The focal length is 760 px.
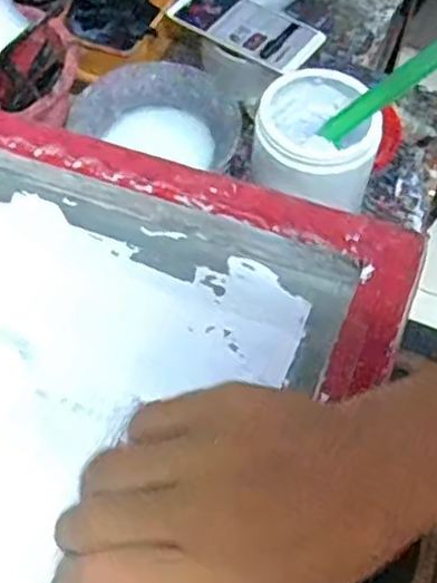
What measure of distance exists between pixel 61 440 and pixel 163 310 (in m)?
0.092

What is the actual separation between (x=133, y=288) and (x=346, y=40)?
51.6 centimetres

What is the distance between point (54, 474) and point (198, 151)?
38.4 cm

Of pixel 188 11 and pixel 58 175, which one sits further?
pixel 188 11

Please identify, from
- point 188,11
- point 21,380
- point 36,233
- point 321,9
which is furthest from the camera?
point 321,9

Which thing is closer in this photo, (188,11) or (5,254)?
(5,254)

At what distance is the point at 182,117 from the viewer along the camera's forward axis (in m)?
0.735

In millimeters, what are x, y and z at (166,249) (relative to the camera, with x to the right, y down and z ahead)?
(-32, -27, 469)

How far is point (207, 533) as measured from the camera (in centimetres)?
27.9

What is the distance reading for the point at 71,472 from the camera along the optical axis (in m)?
0.406

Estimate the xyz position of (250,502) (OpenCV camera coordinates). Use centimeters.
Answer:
(1.1, 7.5, 28.5)

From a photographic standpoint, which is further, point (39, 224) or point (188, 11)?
point (188, 11)

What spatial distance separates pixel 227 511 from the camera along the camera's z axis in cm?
28.2

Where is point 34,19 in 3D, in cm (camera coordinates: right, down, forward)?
(-16.4, -24.1, 64.9)

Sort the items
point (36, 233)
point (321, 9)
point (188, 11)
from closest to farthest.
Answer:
point (36, 233) < point (188, 11) < point (321, 9)

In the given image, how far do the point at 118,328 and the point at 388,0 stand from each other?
621mm

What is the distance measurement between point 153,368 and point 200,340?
0.031 metres

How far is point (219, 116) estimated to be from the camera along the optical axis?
71.3 centimetres

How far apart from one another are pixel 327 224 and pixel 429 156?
35.4 cm

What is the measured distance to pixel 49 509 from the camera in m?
0.400

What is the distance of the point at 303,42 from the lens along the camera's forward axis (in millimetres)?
749

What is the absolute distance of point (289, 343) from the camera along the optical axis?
16.81 inches

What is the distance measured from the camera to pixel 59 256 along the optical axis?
0.468 metres
